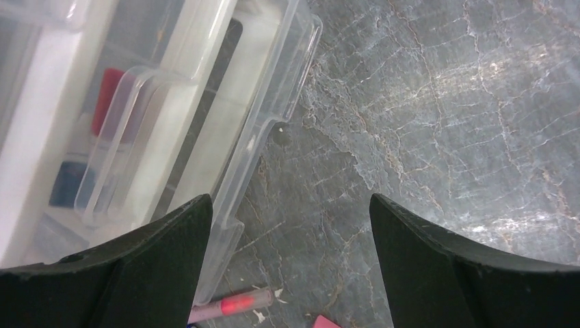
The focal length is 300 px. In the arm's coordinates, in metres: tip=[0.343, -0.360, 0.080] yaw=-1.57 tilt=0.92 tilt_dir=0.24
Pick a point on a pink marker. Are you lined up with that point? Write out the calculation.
Pink marker: pixel (254, 300)
Where the gripper would land if lowered vertically: (318, 190)
Error right in the image ≈ -0.047 m
Error up in the image ≈ -0.081 m
Image right, in the arm's axes = (cos(yaw), sin(yaw)) = (cos(-1.57), sin(-1.57)) = (0.001, -1.000)
Image up, in the arm's axes = (-sin(yaw), cos(yaw)) = (1.000, 0.001)
Move = error right × image right + error up × image up = -0.047 × (0.001, -1.000) + (-0.081) × (1.000, 0.001) = (-0.081, 0.047) m
New position = tip + move = (0.343, -0.360) + (-0.081, 0.047) = (0.262, -0.313) m
Distance to move = √((-0.081)² + 0.047²) = 0.094 m
Lined up (within 0.02 m)? 0.094 ≥ 0.02, so no
